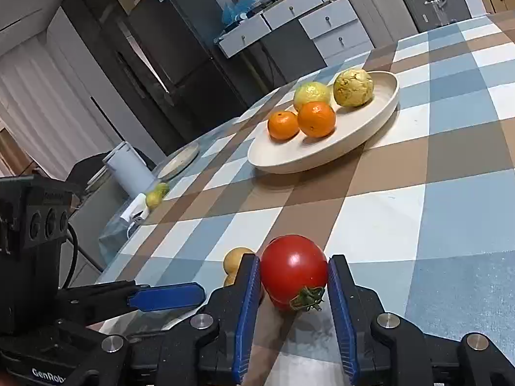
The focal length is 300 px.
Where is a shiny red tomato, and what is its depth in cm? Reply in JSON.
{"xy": [293, 267], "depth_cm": 11.4}
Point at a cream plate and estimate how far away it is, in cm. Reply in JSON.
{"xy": [347, 117], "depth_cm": 34.8}
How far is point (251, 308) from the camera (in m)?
0.090
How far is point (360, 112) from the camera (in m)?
0.341
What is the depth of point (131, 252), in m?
0.420
